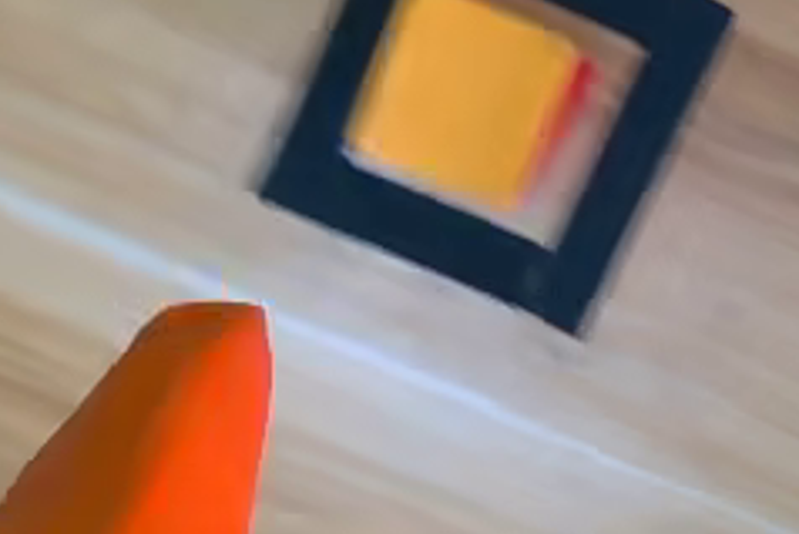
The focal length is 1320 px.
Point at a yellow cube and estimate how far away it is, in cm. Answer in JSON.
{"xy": [468, 95], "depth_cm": 35.1}
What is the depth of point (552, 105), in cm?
35.5
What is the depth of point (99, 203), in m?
0.359
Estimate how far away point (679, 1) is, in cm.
35.7
